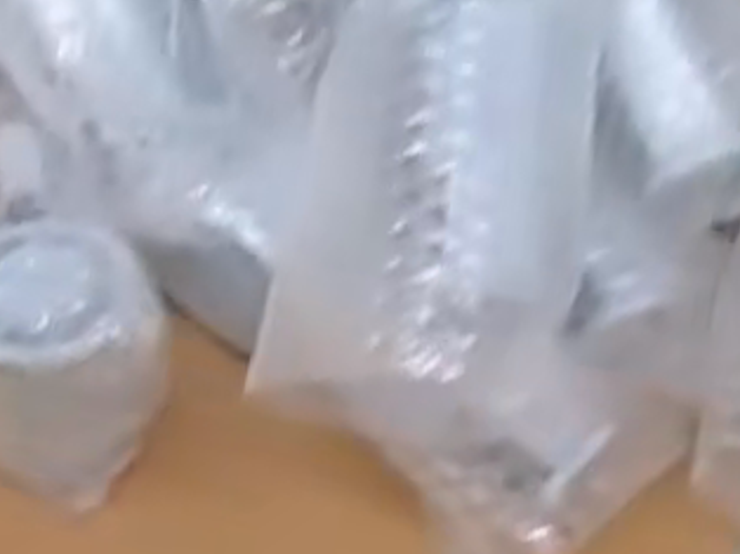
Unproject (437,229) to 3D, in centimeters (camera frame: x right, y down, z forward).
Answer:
(1.8, -1.3, 40.6)

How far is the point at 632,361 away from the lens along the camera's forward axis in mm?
467

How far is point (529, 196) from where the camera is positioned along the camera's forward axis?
472 mm

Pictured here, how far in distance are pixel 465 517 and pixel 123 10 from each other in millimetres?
196

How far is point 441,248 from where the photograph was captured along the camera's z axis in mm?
401

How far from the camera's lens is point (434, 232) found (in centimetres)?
40.6

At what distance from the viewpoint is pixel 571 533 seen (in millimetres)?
425

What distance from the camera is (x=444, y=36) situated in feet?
1.42

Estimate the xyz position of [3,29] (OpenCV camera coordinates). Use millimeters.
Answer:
(-115, -78, 477)

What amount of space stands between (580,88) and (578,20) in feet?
0.07

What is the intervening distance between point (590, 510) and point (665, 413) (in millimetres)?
50

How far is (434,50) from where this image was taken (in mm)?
431

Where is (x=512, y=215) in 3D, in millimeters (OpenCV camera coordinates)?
(45, -19, 469)

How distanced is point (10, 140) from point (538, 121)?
0.567 feet

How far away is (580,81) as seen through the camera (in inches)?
18.64

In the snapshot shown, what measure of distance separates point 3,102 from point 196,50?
0.07 m

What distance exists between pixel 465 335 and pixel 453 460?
62mm

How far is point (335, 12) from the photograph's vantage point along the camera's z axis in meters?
0.47
